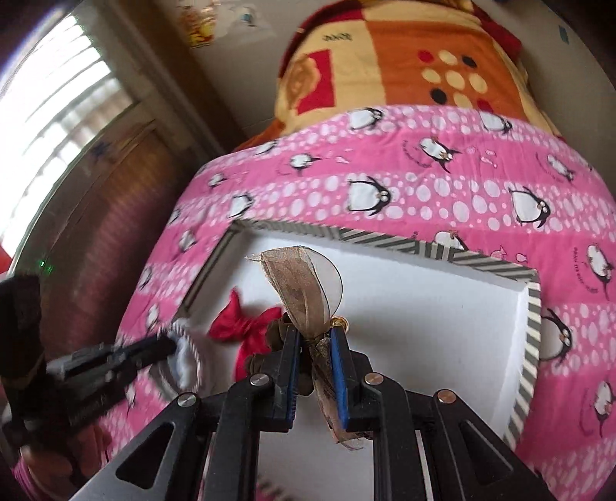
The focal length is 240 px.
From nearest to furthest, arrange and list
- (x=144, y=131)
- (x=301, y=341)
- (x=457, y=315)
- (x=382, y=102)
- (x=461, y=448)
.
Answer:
1. (x=461, y=448)
2. (x=301, y=341)
3. (x=457, y=315)
4. (x=382, y=102)
5. (x=144, y=131)

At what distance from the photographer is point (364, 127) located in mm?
280

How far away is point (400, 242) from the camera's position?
0.186 metres

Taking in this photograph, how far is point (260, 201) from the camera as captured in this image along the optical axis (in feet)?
1.062

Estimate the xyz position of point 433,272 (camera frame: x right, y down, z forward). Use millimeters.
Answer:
(109, -1, 191)

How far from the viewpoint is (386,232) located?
0.232 metres

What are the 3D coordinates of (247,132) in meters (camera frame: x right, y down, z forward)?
(-0.214, -0.481, 0.690)

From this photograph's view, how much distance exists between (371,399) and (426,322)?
0.127 meters

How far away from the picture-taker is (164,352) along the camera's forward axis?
182 millimetres

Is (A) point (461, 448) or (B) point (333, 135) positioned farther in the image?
(B) point (333, 135)

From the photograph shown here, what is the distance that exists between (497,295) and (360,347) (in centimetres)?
13.0

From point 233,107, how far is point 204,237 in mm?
545

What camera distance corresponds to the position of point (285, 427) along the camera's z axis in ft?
0.204

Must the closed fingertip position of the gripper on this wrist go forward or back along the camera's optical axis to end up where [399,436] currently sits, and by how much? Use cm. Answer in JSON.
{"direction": "back", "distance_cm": 8.1}

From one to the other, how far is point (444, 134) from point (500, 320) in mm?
234

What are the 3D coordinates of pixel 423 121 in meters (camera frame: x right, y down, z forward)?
(0.151, -0.203, 0.243)

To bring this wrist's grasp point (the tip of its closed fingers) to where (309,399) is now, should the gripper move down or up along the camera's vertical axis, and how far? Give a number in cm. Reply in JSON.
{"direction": "down", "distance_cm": 6.8}

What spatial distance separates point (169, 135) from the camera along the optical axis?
19.29 inches

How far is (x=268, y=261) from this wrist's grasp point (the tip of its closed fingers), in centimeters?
5.2

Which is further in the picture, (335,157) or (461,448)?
(335,157)

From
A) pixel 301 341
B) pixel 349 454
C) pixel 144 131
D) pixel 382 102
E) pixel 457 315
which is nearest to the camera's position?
pixel 301 341

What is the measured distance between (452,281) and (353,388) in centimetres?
15.7

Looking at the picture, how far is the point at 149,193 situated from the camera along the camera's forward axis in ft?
1.607

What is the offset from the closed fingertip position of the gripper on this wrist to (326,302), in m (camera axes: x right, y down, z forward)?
(0.008, -0.021, 0.001)

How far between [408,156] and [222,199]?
0.298m

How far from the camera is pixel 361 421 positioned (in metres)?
0.062
